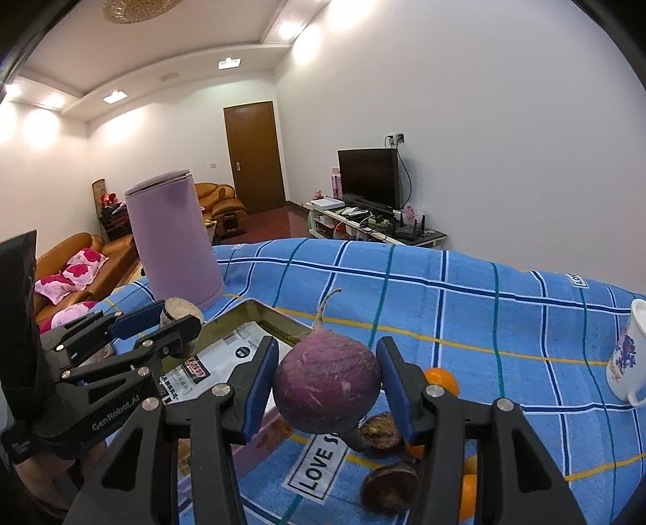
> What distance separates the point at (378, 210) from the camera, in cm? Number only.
178.3
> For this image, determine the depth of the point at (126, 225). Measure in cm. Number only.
279.2
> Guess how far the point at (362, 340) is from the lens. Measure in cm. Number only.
28.2
